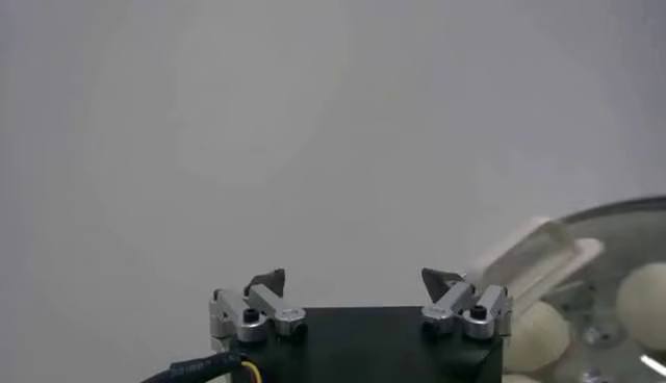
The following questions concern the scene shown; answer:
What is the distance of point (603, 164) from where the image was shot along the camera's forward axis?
0.60 meters

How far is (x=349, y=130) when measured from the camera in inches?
22.93

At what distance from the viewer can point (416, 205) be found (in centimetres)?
59.0

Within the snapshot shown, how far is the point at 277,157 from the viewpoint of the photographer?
0.58 m

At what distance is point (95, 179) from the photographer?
0.57m

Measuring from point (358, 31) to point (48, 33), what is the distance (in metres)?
0.52

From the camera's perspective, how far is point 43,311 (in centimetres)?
55.8

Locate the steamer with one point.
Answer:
(613, 214)

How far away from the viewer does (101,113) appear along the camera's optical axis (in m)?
0.57

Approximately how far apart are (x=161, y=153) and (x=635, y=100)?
83.9cm

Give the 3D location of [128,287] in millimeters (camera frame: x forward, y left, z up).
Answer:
(566, 347, -155)

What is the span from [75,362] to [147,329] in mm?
126

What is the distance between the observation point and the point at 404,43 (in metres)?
0.59

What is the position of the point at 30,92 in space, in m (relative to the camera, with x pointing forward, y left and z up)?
(0.563, 0.508, 0.170)

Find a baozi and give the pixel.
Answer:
[646, 301]

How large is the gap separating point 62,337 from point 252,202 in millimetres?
381
